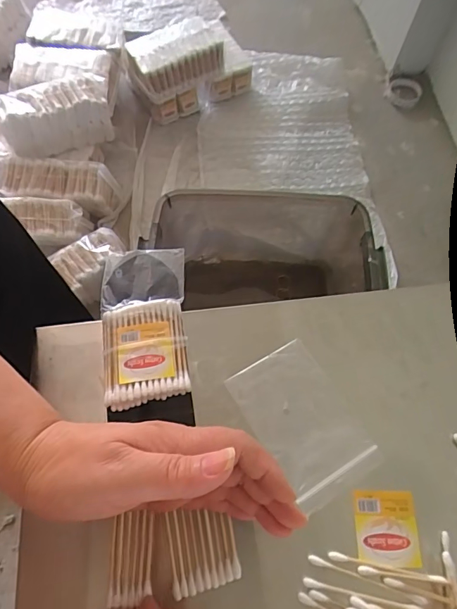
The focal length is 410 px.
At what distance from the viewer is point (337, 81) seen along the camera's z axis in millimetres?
1042

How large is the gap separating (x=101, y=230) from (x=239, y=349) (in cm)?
53.2

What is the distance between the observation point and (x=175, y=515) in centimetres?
26.1

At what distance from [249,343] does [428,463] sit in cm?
14.8

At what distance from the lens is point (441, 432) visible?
29.2 cm

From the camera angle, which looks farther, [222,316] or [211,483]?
[222,316]

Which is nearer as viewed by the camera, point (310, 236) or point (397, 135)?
point (310, 236)

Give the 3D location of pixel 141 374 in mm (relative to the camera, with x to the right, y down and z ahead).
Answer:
(-62, 50, 293)

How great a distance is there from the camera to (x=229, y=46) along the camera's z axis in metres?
0.99

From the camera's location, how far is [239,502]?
25.4cm

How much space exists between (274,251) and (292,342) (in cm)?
57.0

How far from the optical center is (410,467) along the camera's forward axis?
284mm

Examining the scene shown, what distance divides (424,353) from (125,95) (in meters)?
0.99

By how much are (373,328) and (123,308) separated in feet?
0.64

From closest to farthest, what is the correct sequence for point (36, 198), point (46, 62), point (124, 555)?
point (124, 555) < point (36, 198) < point (46, 62)

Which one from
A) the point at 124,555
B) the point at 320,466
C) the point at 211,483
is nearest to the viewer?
the point at 211,483

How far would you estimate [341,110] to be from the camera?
1.02 meters

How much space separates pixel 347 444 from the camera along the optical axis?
0.29 m

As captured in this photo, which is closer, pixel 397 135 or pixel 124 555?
pixel 124 555

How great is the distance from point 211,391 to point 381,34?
1.20 metres

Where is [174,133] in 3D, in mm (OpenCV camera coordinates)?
(-131, -418, 1001)

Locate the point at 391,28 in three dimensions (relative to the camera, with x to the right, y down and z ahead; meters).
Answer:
(0.418, -0.710, 1.056)

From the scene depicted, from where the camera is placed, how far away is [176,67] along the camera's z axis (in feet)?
2.97
